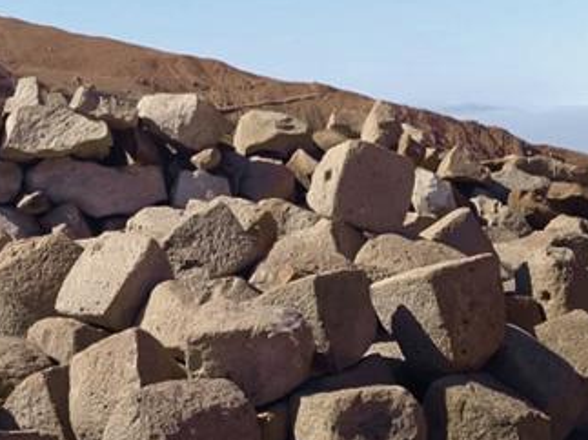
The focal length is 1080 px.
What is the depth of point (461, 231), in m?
5.94
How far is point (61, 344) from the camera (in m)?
4.60
